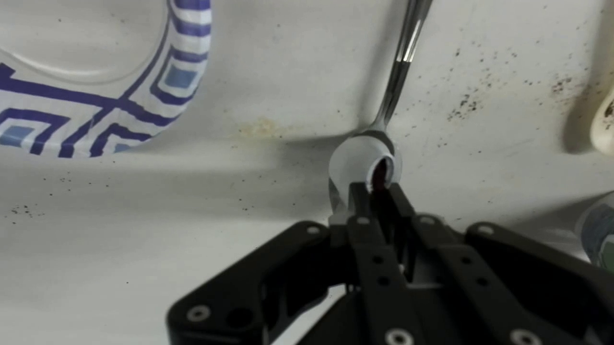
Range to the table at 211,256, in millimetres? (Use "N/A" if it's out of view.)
271

